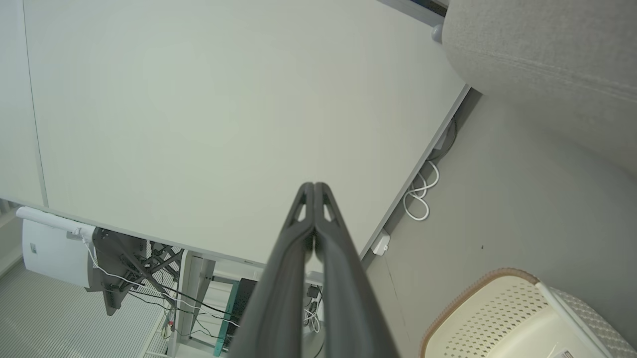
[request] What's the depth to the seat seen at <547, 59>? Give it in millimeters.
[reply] 197 mm.
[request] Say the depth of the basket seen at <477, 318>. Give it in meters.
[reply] Its depth is about 0.43 m.
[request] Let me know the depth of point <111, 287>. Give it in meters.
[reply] Estimated at 1.05 m.
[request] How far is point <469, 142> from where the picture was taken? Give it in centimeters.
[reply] Its depth is about 71 cm.
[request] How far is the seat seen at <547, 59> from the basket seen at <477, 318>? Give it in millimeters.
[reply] About 439 mm.
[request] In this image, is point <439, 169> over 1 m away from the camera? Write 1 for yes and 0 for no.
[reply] 0
